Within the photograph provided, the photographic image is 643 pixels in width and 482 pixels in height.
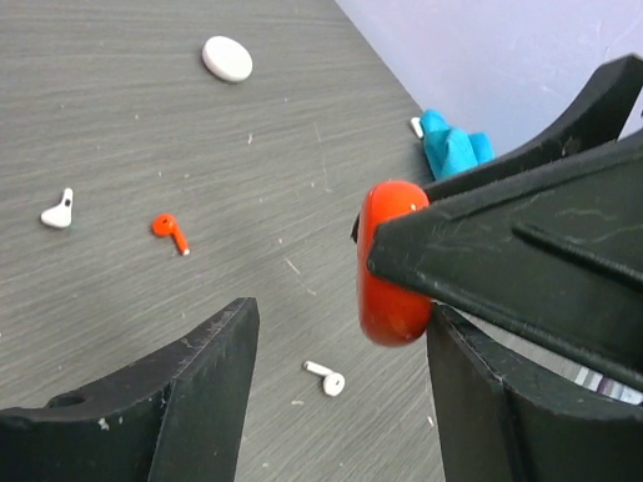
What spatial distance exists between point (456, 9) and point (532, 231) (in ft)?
2.17

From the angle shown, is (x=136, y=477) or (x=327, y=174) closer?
(x=136, y=477)

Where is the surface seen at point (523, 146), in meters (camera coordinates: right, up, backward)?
(0.075, 0.035, -0.177)

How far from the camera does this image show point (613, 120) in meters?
0.17

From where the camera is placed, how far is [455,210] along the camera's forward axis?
11.3 centimetres

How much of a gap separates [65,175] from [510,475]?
1.137 feet

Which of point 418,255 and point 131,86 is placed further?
point 131,86

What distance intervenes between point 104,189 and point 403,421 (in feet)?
0.93

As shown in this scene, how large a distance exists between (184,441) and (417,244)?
6.5cm

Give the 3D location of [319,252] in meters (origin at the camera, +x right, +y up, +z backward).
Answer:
(-0.002, -0.011, -0.431)

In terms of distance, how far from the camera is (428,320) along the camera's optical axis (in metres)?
0.14

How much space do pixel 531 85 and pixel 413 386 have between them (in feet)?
1.48

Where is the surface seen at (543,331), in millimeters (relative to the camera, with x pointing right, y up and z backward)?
(54, -22, -115)

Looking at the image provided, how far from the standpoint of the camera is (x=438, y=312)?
0.13 meters

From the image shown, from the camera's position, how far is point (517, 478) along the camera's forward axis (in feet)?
0.23

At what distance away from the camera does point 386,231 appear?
0.12 metres

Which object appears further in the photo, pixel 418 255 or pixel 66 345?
pixel 66 345

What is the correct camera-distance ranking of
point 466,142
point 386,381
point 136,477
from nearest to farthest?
point 136,477 → point 386,381 → point 466,142

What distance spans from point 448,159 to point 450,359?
471mm

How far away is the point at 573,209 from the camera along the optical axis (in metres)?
0.11

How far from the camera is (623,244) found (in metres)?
0.11

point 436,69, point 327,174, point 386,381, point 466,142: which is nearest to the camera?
point 386,381

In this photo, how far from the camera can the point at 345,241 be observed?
457 mm
